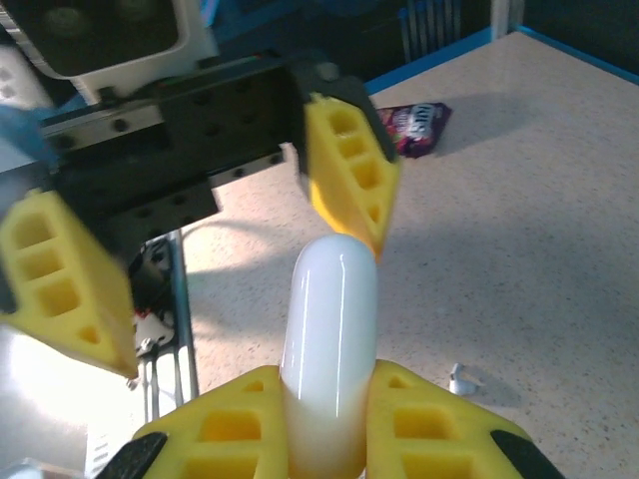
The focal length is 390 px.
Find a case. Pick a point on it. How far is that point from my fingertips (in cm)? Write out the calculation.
Where the fingertips would meet: pixel (326, 388), depth ≈ 9.3 cm
Case: pixel (329, 330), depth ≈ 8.3 cm
Ahead = object depth - fingertip depth = 8.3 - 9.3 = -1.0 cm
Right of the fingertips ≈ 0.1 cm
Down from the fingertips ≈ -1.6 cm
Total distance = sqrt(ahead^2 + right^2 + down^2) = sqrt((-1.0)^2 + 0.1^2 + (-1.6)^2) = 1.9 cm
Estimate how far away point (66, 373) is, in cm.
51.0
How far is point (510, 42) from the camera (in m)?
0.72
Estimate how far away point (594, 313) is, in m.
0.37
